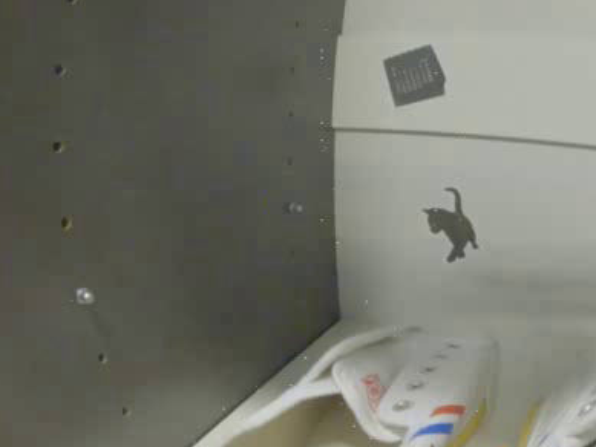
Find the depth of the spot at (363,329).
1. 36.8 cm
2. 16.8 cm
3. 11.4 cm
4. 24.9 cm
1
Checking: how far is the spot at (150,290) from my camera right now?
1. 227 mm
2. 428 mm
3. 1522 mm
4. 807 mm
1
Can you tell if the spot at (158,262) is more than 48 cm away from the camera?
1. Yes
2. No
2
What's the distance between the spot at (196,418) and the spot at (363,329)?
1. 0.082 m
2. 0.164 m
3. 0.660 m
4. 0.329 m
2
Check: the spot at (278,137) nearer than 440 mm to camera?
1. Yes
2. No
1
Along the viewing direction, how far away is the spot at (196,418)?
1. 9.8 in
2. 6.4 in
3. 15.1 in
1
